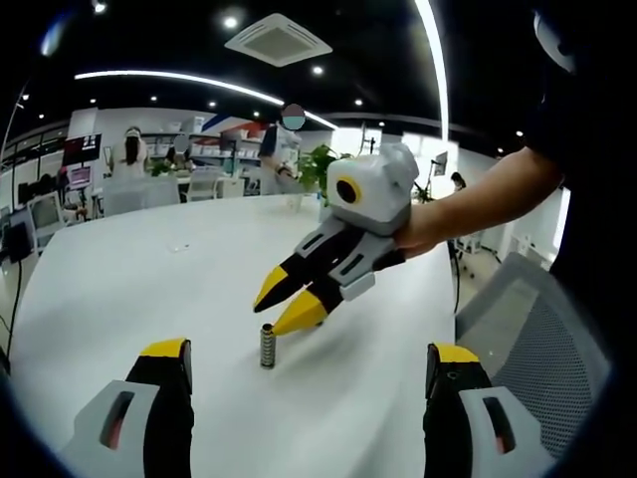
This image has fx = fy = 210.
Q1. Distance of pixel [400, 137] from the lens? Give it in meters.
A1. 4.69

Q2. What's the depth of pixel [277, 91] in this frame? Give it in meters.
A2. 3.84

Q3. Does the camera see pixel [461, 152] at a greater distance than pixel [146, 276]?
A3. yep

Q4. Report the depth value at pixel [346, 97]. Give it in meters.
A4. 3.89

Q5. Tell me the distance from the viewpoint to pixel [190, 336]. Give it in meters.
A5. 0.21

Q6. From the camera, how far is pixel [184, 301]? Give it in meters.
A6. 0.27

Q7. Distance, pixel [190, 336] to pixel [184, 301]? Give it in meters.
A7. 0.08

